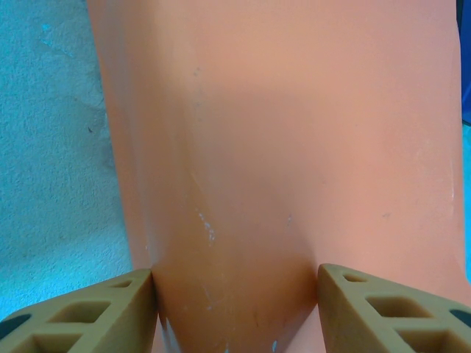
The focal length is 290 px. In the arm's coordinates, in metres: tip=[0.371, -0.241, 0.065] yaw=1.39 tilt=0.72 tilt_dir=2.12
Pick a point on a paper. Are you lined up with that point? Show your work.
Paper: at (280, 132)
Where the gripper would land if lowered vertically: (234, 279)
Error right in the picture ≈ 0.002 m
Error up in the picture ≈ 0.045 m
Picture right, in the arm's axes = (cos(yaw), sin(yaw)) = (cos(1.39), sin(1.39)) = (0.180, 0.984)
Picture up, in the arm's axes = (-sin(yaw), cos(yaw)) = (-0.984, 0.180)
Move = error right × picture right + error up × picture up = 0.002 × (0.180, 0.984) + 0.045 × (-0.984, 0.180) = (-0.044, 0.010) m
Goal = tip + move = (0.371, -0.241) + (-0.044, 0.010) = (0.327, -0.231) m
Length of the move = √((-0.044)² + 0.010²) = 0.045 m
Lined up (within 0.02 m)? 0.045 ≥ 0.02, so no
